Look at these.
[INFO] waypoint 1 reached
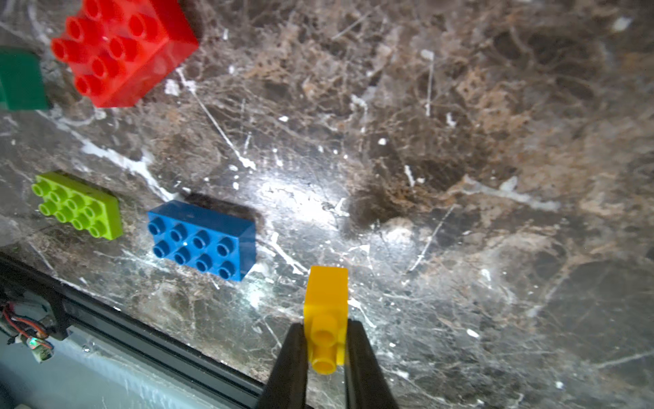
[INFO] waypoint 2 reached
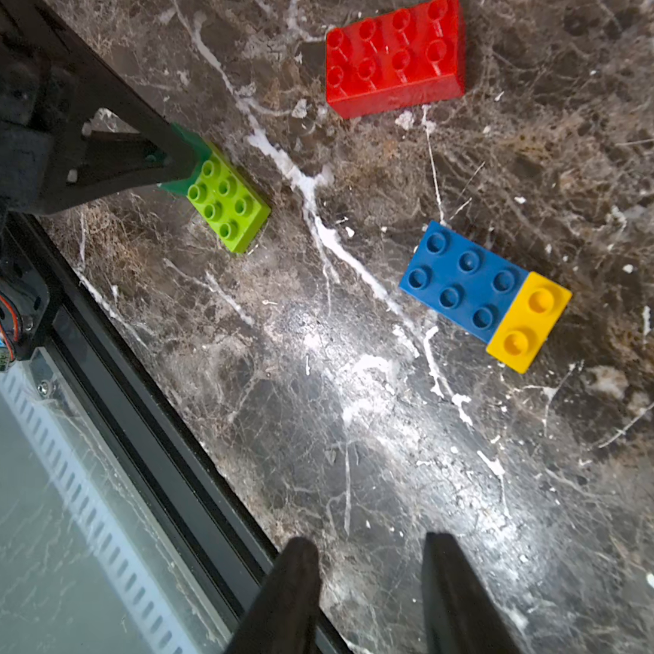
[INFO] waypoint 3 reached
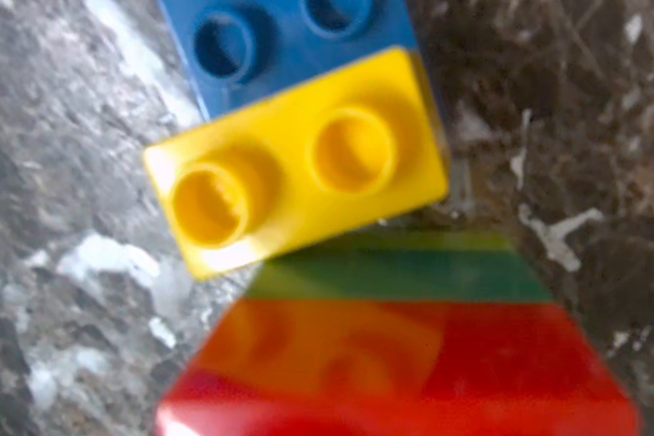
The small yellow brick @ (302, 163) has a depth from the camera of 7.5 cm.
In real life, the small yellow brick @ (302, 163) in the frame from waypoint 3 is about 3.4 cm long.
